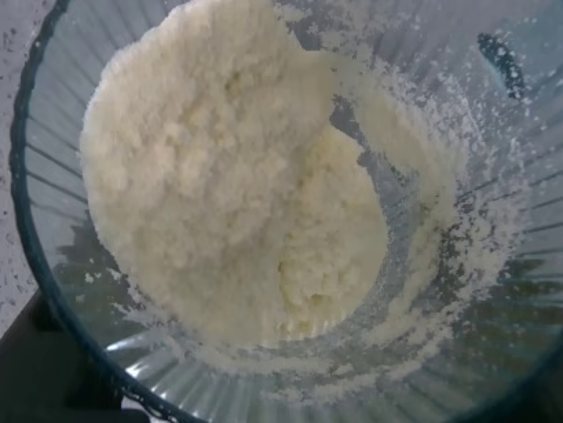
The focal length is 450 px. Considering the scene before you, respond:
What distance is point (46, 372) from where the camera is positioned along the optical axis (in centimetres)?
7.3

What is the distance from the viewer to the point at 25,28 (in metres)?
0.198

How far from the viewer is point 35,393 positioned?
6.9 centimetres

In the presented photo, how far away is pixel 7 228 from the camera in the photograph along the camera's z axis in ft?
0.598
